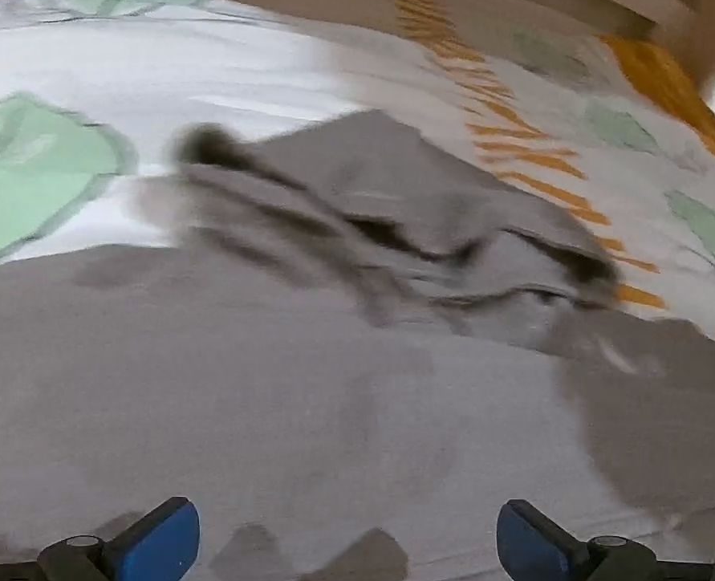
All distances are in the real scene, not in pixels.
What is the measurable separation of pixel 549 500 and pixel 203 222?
0.190 meters

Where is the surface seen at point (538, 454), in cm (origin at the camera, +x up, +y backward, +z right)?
(-5.8, -20.3, 6.6)

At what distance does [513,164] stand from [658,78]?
630mm

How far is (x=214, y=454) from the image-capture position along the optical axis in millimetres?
171

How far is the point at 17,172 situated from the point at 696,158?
731 mm

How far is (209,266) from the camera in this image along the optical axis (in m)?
0.255

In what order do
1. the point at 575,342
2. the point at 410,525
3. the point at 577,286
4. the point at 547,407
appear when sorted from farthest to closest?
the point at 577,286 → the point at 575,342 → the point at 547,407 → the point at 410,525

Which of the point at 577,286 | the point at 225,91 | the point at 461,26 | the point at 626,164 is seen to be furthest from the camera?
the point at 461,26

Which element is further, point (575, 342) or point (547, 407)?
point (575, 342)

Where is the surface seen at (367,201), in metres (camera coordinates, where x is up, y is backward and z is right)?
(0.045, -0.298, 0.005)

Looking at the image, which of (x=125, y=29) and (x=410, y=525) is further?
(x=125, y=29)

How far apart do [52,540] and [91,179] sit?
221 mm

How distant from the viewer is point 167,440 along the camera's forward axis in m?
0.171

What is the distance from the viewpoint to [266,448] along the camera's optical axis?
0.178 m

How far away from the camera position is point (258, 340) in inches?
8.46

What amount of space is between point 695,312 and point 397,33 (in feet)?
1.774

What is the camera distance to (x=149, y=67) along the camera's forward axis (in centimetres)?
45.7

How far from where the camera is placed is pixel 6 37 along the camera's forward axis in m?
0.414

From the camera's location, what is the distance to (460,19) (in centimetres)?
86.3

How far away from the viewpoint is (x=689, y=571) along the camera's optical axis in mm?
79

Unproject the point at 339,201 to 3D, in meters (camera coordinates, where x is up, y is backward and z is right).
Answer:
(0.044, -0.294, -0.009)

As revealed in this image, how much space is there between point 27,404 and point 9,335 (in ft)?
0.112

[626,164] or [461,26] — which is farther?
[461,26]
